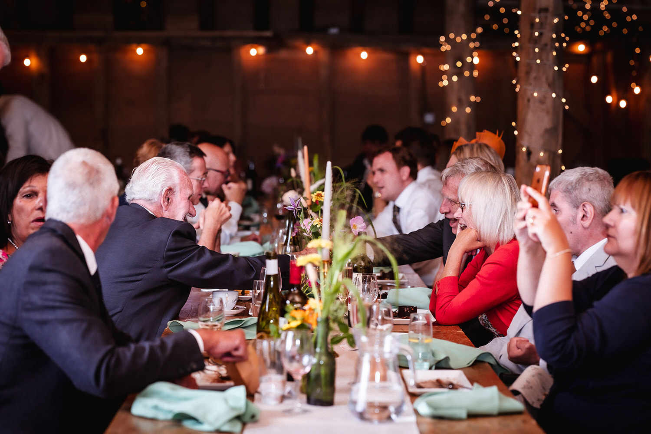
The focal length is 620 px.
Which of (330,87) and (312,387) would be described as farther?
(330,87)

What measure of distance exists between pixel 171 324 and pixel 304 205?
87 cm

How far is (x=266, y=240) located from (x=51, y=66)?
6.88 m

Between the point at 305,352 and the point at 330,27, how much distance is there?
875cm

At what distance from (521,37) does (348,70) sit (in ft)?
18.6

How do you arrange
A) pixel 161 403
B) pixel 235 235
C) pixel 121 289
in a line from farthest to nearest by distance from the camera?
pixel 235 235, pixel 121 289, pixel 161 403

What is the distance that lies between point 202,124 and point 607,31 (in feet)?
20.3

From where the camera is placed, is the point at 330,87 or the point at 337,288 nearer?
the point at 337,288

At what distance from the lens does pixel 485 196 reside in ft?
7.89

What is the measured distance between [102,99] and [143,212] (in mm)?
7695

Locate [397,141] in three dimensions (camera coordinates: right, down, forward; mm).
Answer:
(631, -665, 5441)

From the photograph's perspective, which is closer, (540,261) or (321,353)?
(321,353)

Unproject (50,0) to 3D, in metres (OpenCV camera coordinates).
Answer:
(-4.12, -3.24, 9.28)

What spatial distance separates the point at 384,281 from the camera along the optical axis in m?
2.98

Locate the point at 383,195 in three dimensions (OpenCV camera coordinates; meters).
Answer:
(0.42, -0.16, 4.51)

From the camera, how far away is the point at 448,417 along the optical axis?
1.37 meters

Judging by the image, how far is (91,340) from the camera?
1.32 meters

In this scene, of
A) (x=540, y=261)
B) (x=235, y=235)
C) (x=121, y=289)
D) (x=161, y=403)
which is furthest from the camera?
(x=235, y=235)

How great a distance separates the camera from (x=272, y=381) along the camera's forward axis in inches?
56.6

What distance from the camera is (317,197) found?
269cm

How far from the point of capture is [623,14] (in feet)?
28.2

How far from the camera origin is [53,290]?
4.42 feet

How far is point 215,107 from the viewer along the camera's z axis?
9.60m
